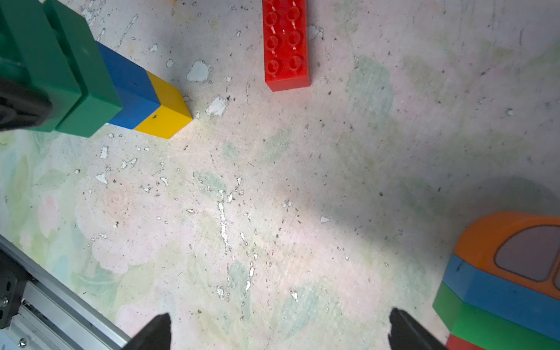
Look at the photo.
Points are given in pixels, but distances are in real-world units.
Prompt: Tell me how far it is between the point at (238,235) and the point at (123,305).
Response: 14.4 cm

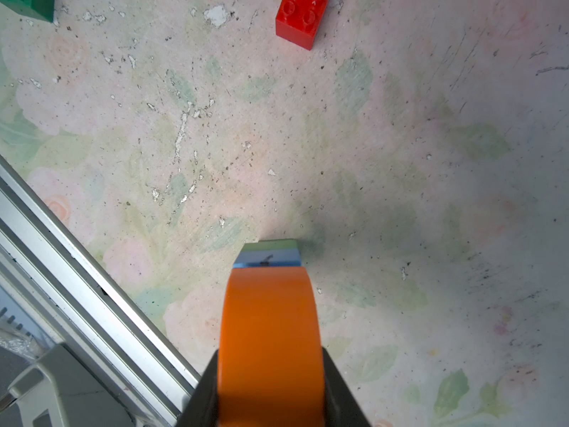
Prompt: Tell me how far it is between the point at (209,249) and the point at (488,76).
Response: 27.7 cm

